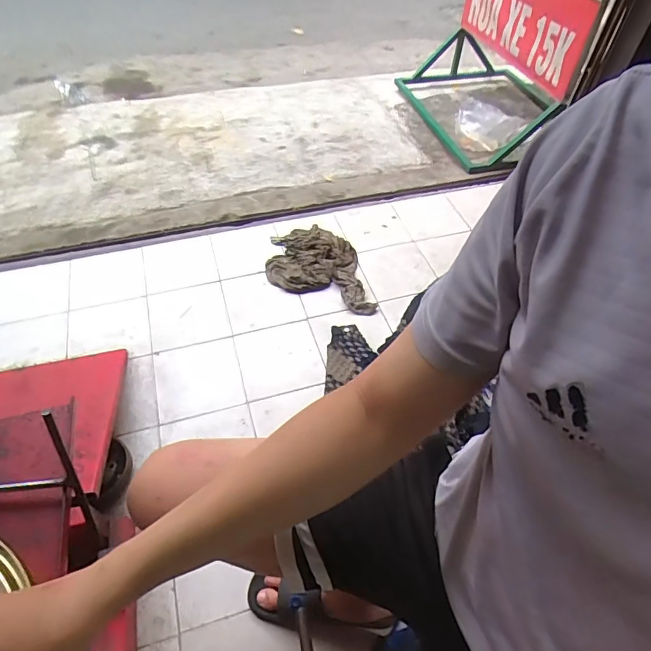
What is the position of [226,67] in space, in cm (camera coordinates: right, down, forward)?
(-40.9, -106.7, 188.3)

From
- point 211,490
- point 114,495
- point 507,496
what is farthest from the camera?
point 114,495

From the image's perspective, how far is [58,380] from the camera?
37.43 inches

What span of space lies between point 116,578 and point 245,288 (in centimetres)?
92.1

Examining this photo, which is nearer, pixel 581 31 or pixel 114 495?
pixel 114 495

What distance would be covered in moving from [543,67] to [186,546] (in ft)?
5.374

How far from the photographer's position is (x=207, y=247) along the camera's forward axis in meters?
1.272

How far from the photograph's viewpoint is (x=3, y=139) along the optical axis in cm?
150.3

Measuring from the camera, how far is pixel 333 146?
1647 millimetres

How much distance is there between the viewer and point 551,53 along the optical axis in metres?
1.372

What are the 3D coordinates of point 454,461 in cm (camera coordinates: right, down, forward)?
(14.0, 14.7, 49.1)

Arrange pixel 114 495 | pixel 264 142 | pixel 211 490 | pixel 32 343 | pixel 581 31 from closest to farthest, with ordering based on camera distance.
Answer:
pixel 211 490 → pixel 114 495 → pixel 32 343 → pixel 581 31 → pixel 264 142

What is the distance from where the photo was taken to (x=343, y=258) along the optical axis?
125.5 cm

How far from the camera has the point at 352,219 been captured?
52.92 inches

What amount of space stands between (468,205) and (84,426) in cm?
121.5

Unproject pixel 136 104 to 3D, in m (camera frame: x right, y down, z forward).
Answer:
(-0.687, -0.802, 1.650)

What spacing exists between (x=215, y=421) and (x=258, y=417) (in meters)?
0.092

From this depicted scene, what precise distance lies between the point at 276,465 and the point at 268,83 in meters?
1.894

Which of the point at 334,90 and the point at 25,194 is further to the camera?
the point at 334,90

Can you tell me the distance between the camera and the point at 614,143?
0.229m

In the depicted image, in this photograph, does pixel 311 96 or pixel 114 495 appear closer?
pixel 114 495

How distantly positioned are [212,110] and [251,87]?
224 mm

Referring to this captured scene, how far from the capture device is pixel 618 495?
22.0 centimetres
